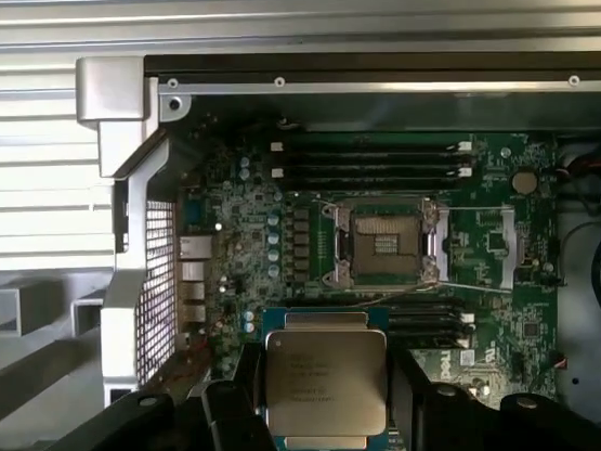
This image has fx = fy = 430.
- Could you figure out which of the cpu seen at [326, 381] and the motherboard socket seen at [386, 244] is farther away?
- the motherboard socket
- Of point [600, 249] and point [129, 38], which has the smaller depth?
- point [600, 249]
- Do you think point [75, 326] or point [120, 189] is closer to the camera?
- point [120, 189]
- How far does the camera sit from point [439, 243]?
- 343 millimetres
